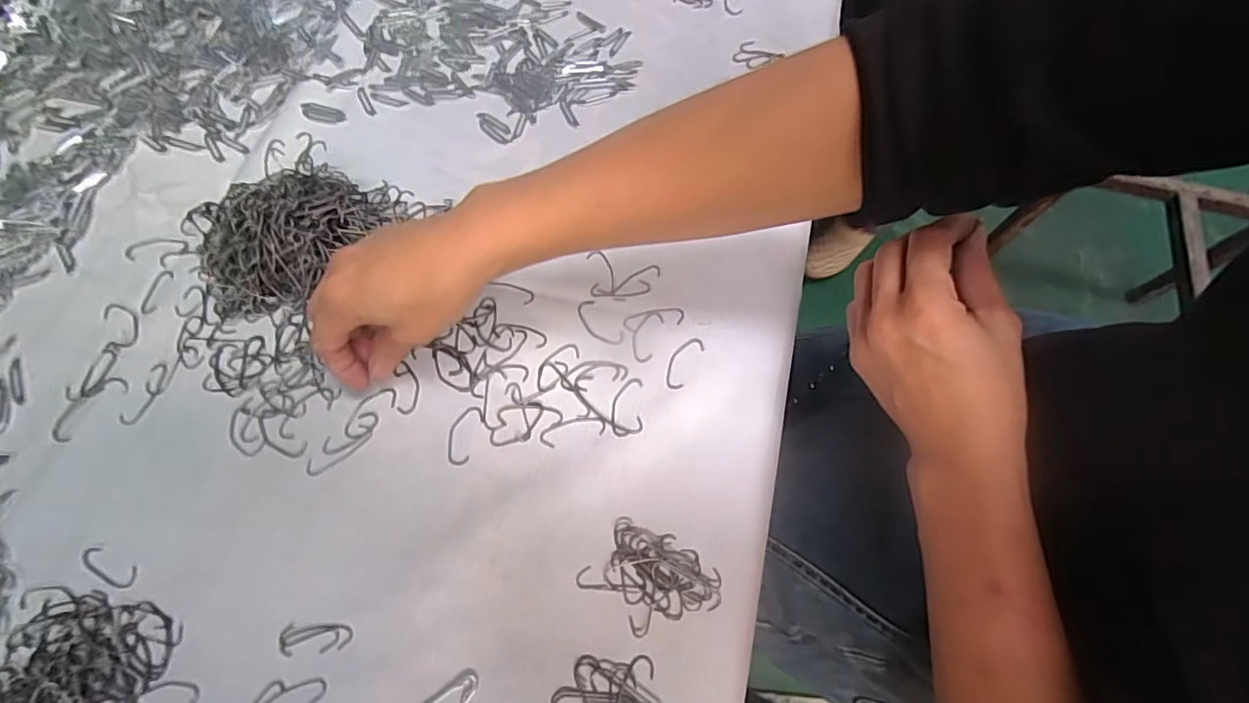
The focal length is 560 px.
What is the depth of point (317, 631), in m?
0.296
